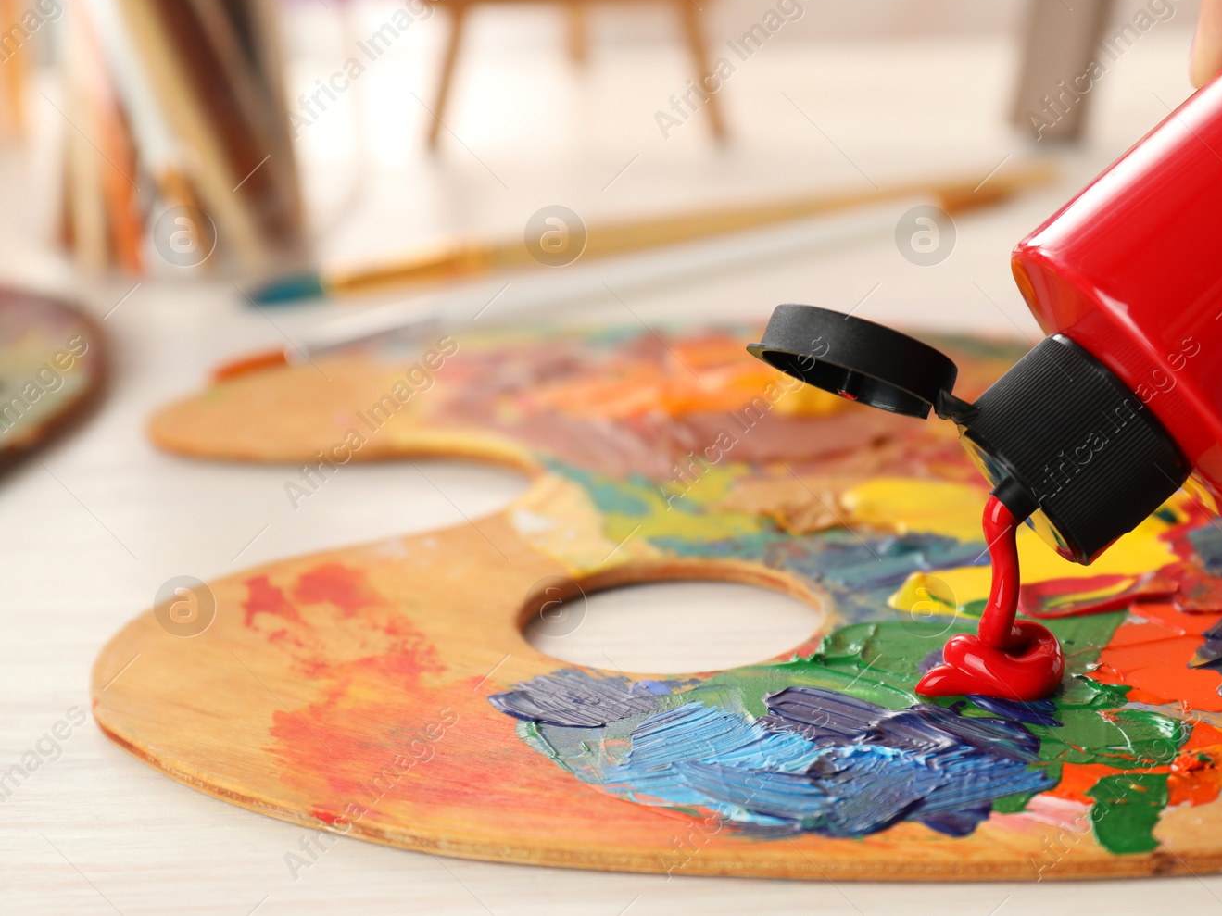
Question: Which of the paintbrush located at (x=644, y=234) and the red paint blob on palette located at (x=1000, y=633) is at the front, depth-wise?
[A] the red paint blob on palette [B] the paintbrush
Answer: [A] the red paint blob on palette

Question: From the image, estimate how long the black tube cap located at (x=1008, y=427) really is.
[A] 0.094 m [B] 0.056 m
Answer: [B] 0.056 m

Question: what is distance between the red paint blob on palette located at (x=1000, y=633) and the paintbrush located at (x=644, y=234)
[A] 0.248 m [B] 0.155 m [C] 0.060 m [D] 0.096 m
Answer: [A] 0.248 m

Question: Please report the distance between the lens and the black tube cap located at (x=1008, y=427).
[A] 0.140 m [B] 0.387 m [C] 0.276 m [D] 0.196 m
Answer: [C] 0.276 m

Question: The red paint blob on palette located at (x=1000, y=633): how long?
[A] 0.026 m [B] 0.016 m
Answer: [A] 0.026 m

